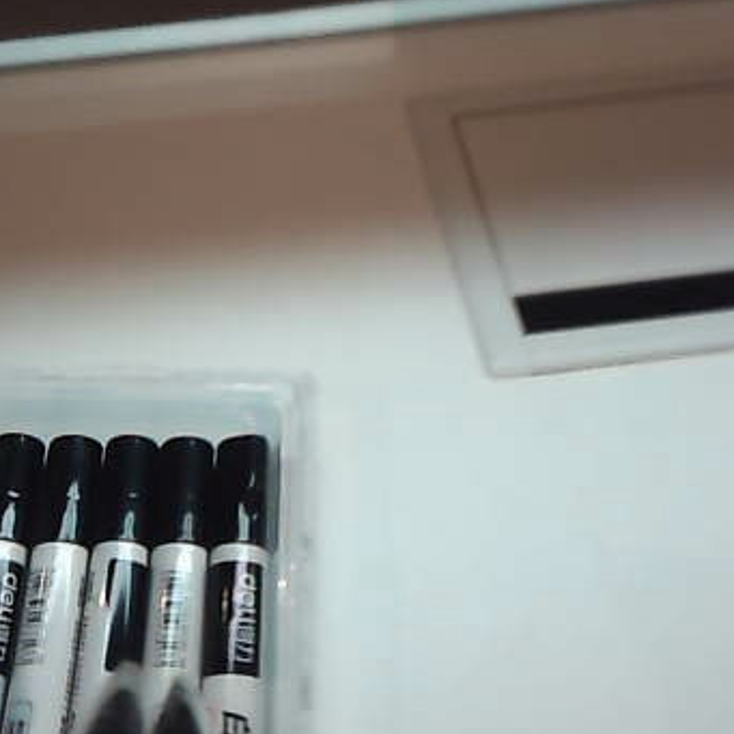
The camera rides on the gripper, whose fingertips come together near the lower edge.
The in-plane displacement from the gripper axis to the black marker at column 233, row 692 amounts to 1 centimeter right and 10 centimeters down.
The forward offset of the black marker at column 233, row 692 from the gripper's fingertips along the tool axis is 9 centimeters.
